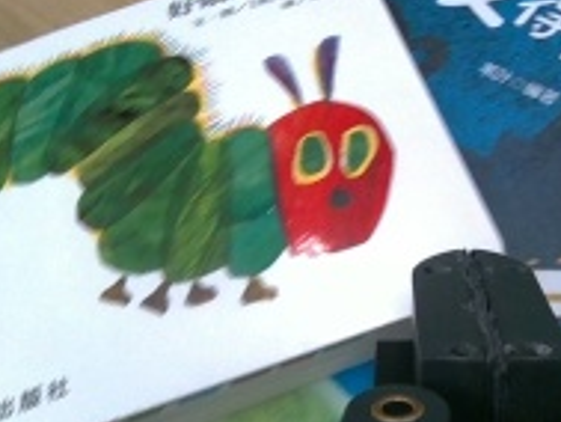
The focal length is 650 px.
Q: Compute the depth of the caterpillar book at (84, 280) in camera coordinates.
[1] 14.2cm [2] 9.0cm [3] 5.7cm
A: 1
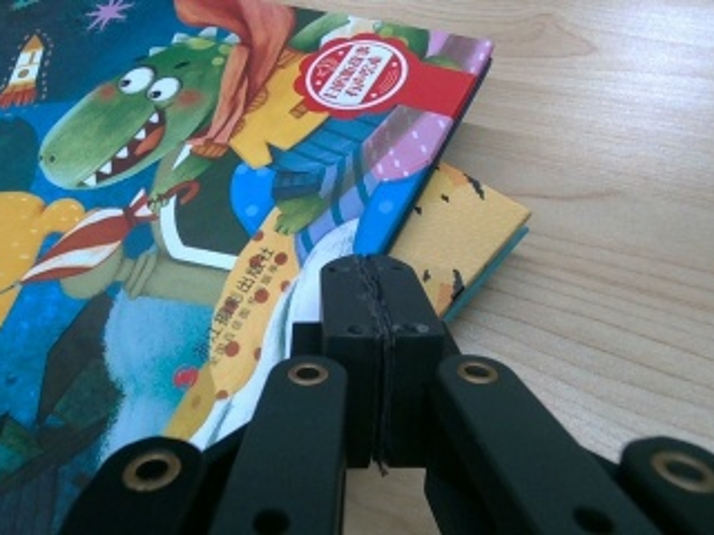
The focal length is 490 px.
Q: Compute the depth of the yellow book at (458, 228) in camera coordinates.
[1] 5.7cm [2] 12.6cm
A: 2
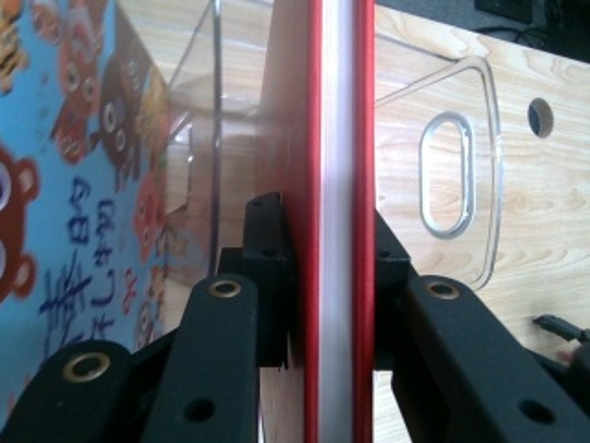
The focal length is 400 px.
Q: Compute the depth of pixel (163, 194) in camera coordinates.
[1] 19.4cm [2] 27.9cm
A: 2
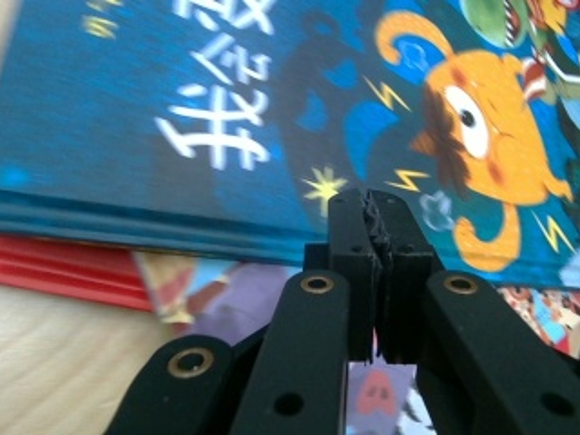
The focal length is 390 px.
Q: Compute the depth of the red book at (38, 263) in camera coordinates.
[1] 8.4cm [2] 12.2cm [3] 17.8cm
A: 2
